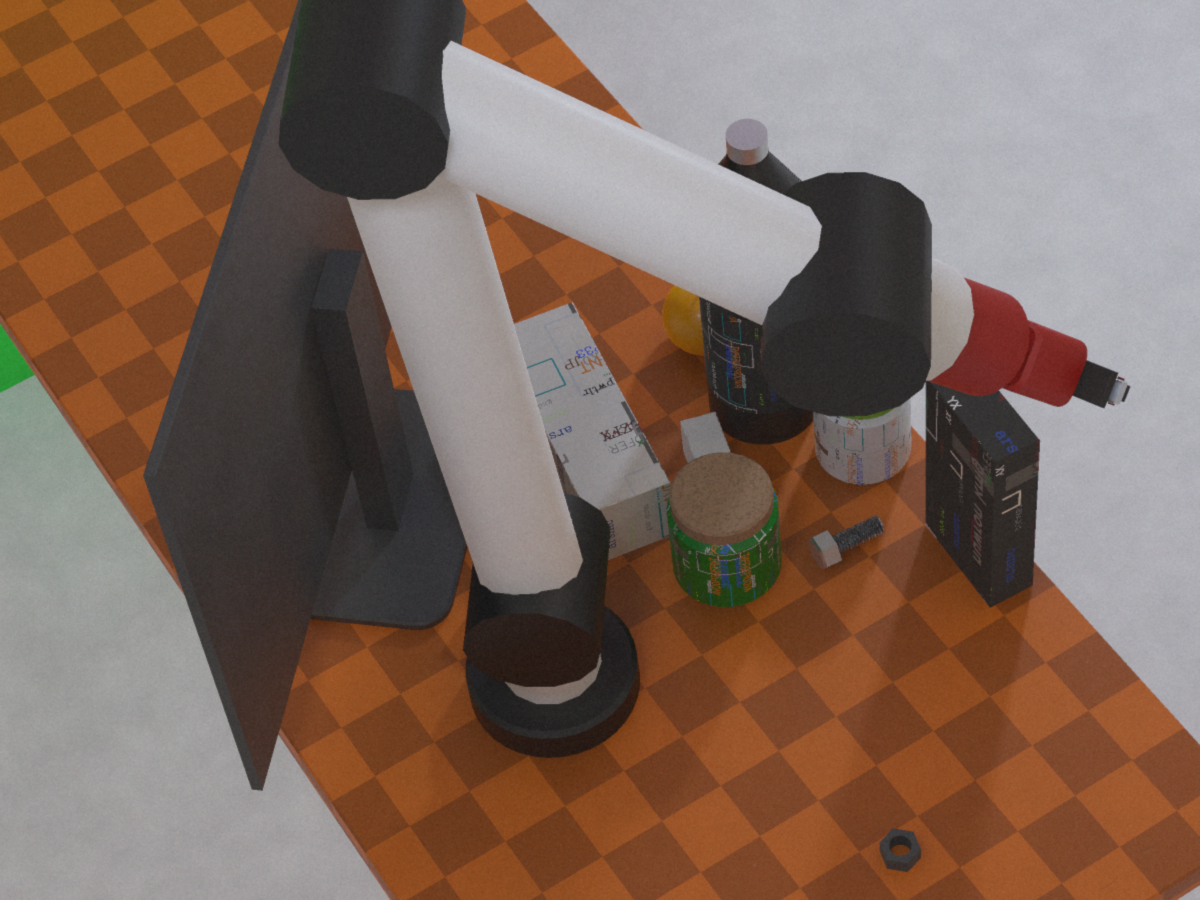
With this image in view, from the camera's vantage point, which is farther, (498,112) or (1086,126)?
(1086,126)

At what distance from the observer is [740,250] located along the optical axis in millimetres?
1743

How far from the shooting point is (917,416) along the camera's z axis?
3523 millimetres

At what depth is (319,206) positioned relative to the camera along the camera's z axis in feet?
7.09

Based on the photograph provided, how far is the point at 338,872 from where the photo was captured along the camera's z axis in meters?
3.23

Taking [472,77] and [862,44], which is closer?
[472,77]

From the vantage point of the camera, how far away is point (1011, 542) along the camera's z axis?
2.24 m

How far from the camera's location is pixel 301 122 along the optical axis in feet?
5.65

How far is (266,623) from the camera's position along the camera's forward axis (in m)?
2.13

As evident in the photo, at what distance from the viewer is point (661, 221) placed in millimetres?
1741

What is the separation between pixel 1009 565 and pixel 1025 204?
1500 mm

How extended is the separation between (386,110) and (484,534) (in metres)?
0.44

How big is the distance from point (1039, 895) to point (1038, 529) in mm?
1298

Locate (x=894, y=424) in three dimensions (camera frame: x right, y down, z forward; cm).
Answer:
(22.2, -1.9, 231.7)

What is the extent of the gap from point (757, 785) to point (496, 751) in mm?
194

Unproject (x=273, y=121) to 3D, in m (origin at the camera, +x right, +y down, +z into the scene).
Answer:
(-0.216, -0.217, 2.030)

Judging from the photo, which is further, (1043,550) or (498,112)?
(1043,550)
